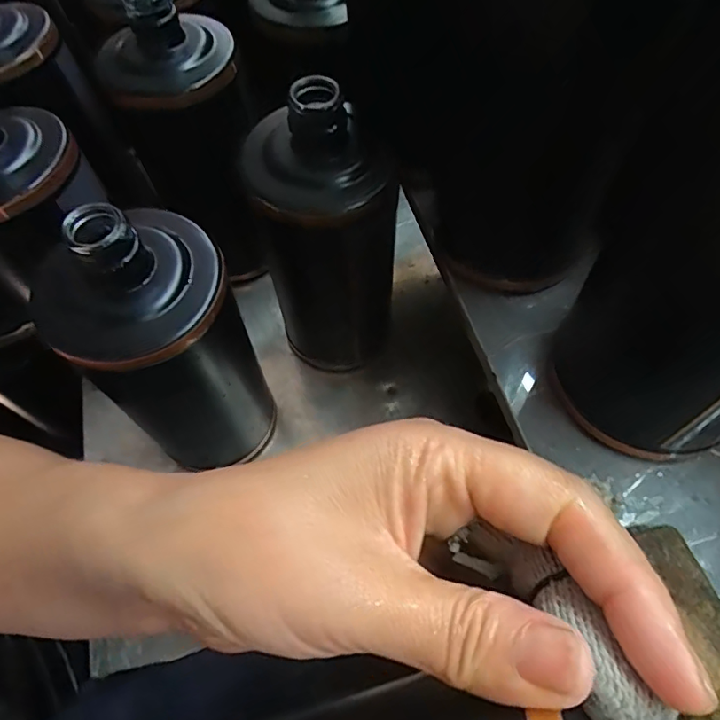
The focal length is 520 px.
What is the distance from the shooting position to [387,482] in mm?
136

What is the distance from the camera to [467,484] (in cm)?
13.2

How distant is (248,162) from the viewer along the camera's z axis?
0.262 m

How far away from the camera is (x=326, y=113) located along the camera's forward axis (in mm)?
238

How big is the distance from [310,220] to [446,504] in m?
0.164

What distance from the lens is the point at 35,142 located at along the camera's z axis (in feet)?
0.888

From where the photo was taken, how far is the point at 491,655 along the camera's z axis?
114mm

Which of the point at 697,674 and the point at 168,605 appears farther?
the point at 168,605

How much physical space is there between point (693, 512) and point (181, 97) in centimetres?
32.7

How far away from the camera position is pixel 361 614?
0.117 meters

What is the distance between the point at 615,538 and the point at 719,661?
4.1 centimetres

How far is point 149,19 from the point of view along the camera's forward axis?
286 mm

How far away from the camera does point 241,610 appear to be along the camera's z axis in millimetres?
122

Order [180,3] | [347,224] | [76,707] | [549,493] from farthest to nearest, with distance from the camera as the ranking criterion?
[180,3] → [347,224] → [76,707] → [549,493]

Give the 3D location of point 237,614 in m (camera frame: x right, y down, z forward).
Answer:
(-0.029, 0.060, 0.122)

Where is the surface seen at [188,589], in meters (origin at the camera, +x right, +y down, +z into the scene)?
(-0.042, 0.056, 0.127)

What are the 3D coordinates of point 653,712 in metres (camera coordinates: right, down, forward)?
(0.059, 0.071, 0.105)

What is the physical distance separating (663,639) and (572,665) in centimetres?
1.8

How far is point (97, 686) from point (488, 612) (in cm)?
18.2

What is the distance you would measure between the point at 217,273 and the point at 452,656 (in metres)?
0.178

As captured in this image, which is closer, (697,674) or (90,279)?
(697,674)

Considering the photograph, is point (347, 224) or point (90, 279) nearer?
point (90, 279)

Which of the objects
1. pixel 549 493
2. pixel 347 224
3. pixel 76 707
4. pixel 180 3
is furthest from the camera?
pixel 180 3
